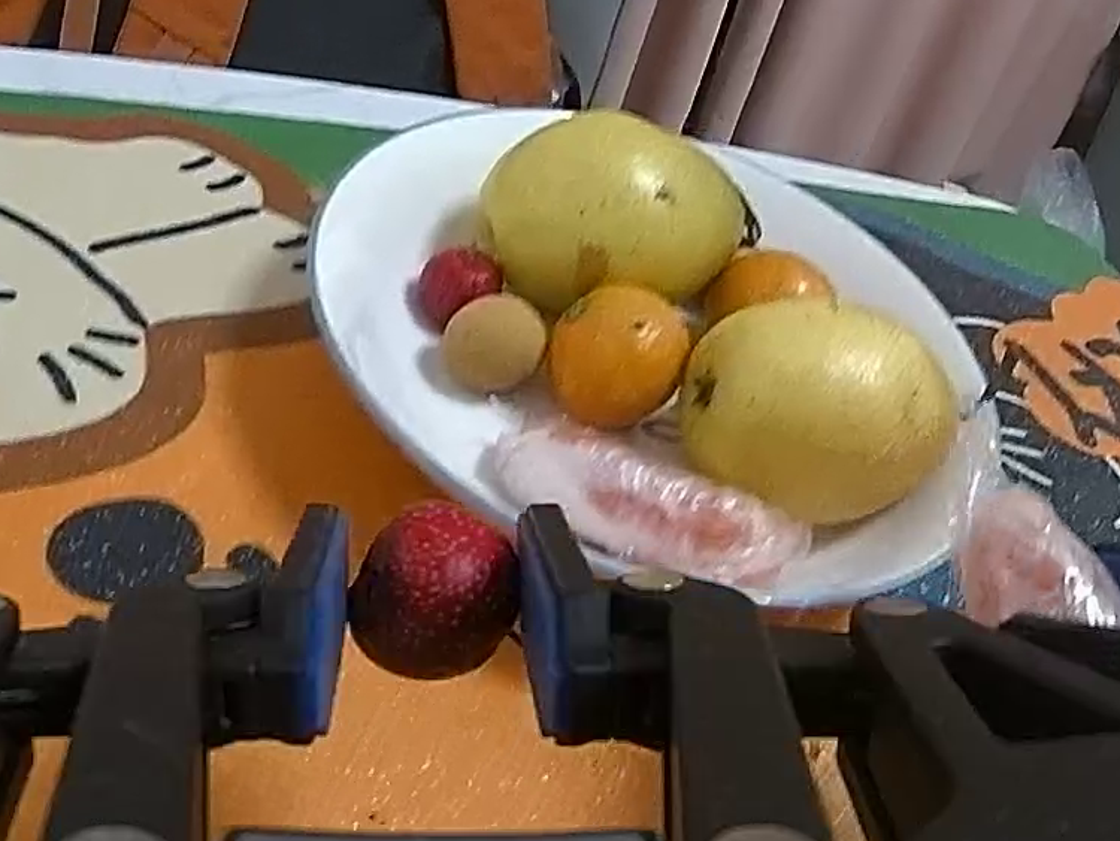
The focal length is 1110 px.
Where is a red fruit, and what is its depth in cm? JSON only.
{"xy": [436, 581], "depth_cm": 12.9}
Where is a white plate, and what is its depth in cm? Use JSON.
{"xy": [403, 205], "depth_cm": 33.4}
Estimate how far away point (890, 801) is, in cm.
7.7
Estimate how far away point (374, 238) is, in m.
0.32
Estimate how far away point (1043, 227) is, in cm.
50.9
